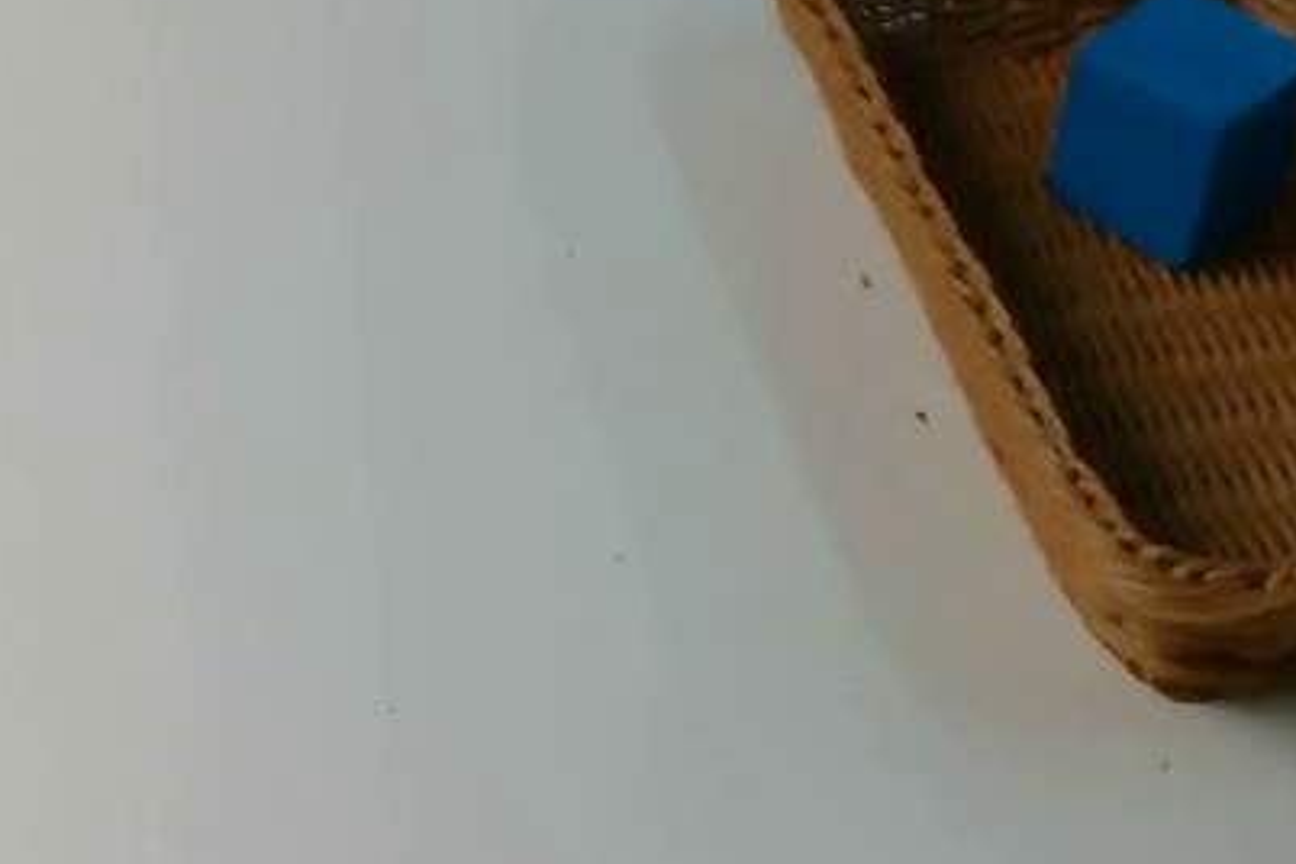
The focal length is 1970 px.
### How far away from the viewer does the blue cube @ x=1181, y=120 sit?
53.8cm, roughly.

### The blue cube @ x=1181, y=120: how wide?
Around 7.1cm, I'd say.

